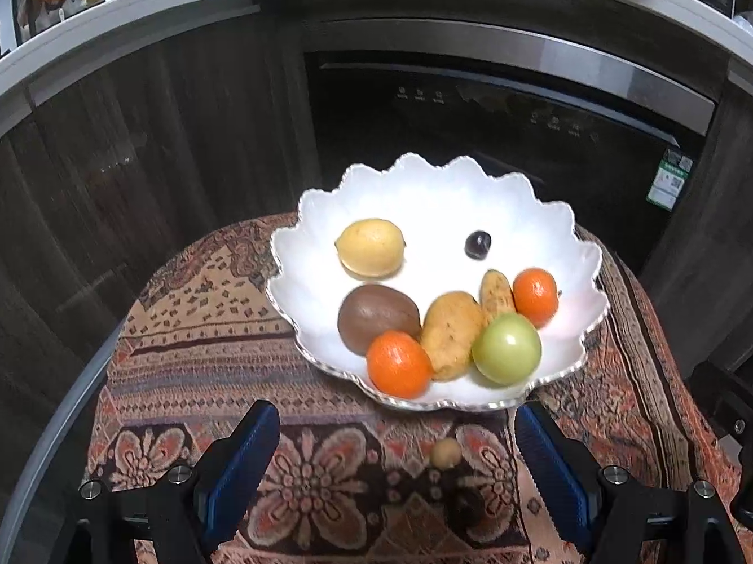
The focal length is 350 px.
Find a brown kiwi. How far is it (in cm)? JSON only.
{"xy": [377, 315], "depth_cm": 24.8}
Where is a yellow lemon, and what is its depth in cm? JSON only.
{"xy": [370, 246], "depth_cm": 29.8}
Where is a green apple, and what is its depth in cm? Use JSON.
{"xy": [506, 347], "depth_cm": 21.3}
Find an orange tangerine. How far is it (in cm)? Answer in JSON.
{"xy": [400, 364], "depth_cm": 21.3}
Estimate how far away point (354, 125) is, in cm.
50.6
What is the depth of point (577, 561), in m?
0.171
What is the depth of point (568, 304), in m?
0.270
